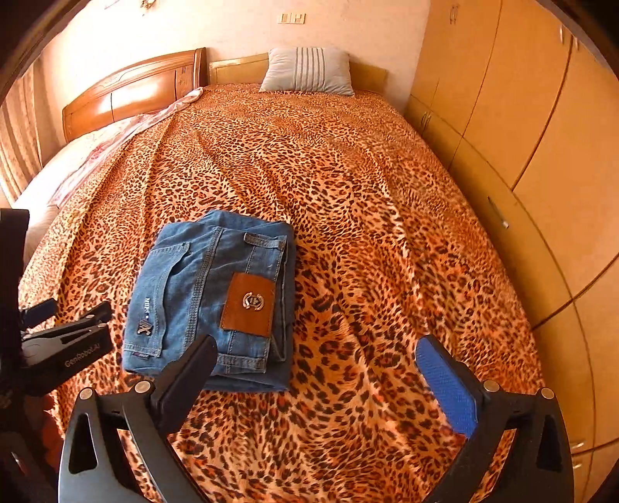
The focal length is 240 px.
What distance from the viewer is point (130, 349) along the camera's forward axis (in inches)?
7.68

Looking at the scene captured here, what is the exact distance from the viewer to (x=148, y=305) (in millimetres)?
223

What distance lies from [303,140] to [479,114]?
0.764 metres

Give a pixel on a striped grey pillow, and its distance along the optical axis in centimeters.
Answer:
(308,70), 97.5 centimeters

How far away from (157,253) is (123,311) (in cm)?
10.4

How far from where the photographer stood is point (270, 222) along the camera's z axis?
344 millimetres

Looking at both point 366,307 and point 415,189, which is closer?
point 366,307

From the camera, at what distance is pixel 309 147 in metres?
0.559

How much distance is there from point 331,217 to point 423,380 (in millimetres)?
292

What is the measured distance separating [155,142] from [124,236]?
0.447 metres

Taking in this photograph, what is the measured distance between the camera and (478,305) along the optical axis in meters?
0.319

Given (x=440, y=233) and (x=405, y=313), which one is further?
(x=440, y=233)

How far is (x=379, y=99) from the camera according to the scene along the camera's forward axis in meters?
1.095

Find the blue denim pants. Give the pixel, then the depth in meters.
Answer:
[211, 298], 0.235 meters

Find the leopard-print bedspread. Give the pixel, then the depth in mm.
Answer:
[368, 217], 407 mm

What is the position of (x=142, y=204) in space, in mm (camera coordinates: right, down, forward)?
(-356, -127, 389)

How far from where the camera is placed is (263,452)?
0.615 ft

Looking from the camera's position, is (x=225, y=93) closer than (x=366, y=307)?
No

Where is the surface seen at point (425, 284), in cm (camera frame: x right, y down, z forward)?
(16.7, 3.0, 33.3)

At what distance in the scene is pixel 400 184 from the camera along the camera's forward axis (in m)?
0.494
